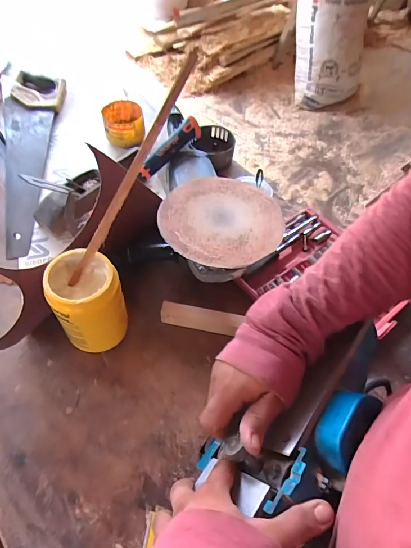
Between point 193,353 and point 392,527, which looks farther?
point 193,353

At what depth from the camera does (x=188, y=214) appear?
0.509 metres

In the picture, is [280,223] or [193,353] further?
[193,353]

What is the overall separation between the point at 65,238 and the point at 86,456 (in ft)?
1.241

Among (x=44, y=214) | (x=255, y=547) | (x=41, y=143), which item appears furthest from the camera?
(x=41, y=143)

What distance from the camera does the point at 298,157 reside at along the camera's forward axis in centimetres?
208.6

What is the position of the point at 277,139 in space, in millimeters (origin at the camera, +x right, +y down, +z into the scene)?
(431, -806, 2179)

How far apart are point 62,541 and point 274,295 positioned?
0.382m

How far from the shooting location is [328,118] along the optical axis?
7.396 feet

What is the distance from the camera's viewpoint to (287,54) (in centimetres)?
252.5

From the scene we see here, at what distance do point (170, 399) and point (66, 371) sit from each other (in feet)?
0.524

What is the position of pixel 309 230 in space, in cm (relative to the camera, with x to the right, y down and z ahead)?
(19.9, -8.3, 69.0)

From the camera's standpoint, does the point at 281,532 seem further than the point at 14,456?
No

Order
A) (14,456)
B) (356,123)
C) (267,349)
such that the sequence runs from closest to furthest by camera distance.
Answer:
(267,349) → (14,456) → (356,123)

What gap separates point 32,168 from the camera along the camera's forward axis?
73.7cm

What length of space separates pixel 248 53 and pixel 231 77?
20.9 centimetres

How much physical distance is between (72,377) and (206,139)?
59.8cm

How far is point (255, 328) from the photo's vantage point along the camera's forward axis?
40.0cm

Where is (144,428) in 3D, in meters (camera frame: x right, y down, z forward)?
(-0.084, 0.213, 0.481)

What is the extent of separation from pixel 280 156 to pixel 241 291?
1715mm

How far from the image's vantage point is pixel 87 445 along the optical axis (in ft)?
1.533

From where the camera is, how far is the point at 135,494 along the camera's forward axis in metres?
0.438

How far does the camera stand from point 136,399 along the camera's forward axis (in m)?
0.499
